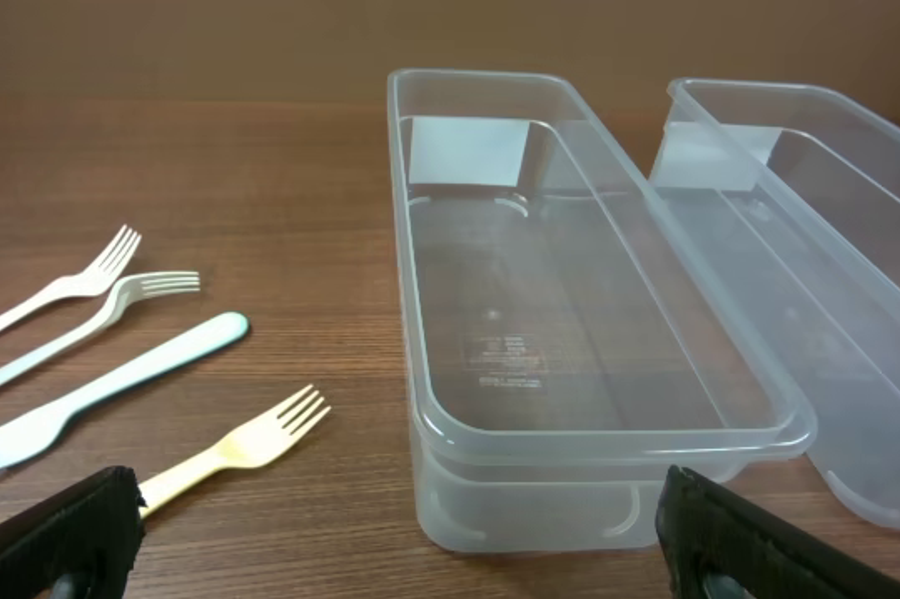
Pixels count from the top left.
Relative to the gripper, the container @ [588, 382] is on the right.
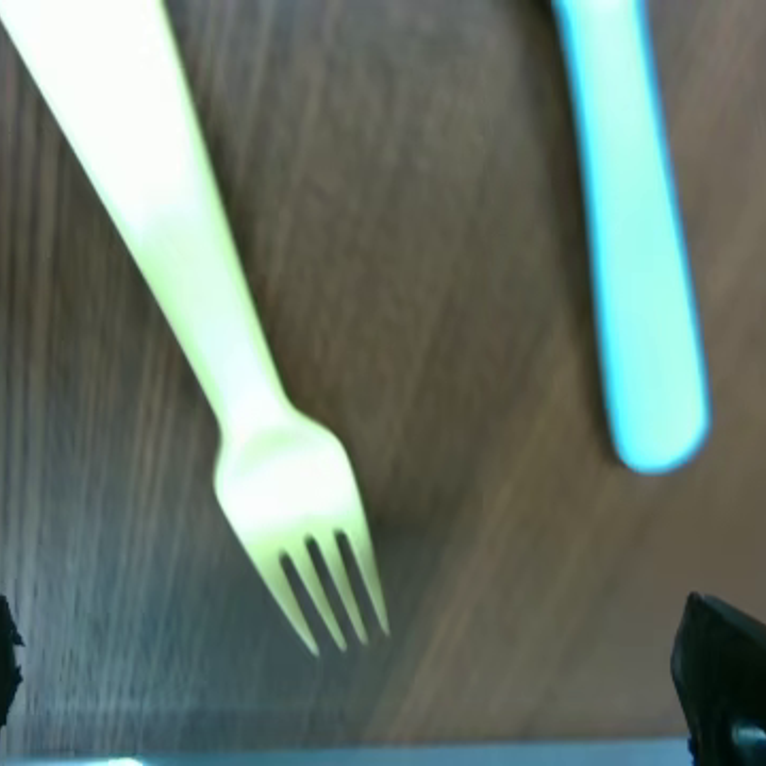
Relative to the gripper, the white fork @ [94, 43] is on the left.
